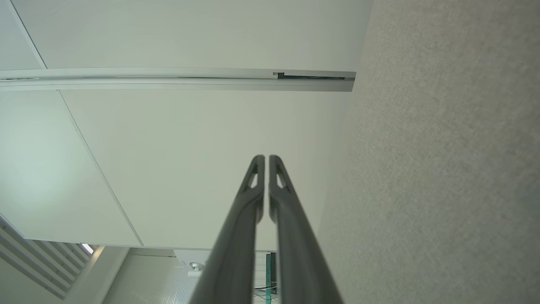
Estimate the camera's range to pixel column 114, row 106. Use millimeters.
731 mm
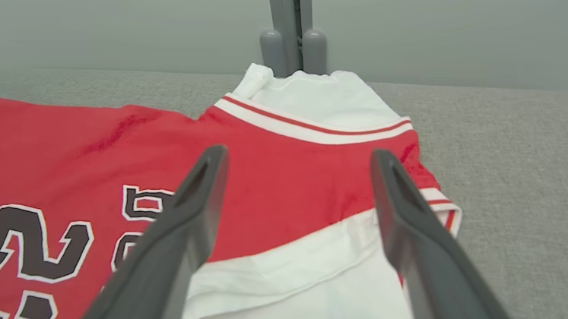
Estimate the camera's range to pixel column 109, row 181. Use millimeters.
271 mm
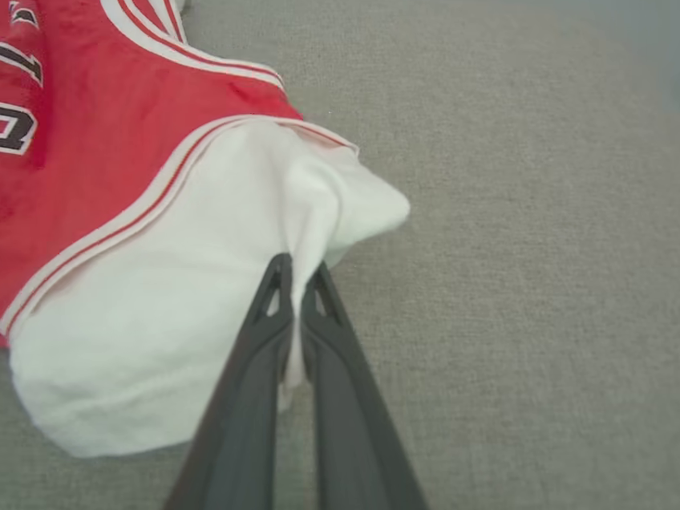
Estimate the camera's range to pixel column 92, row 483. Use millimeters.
140 mm
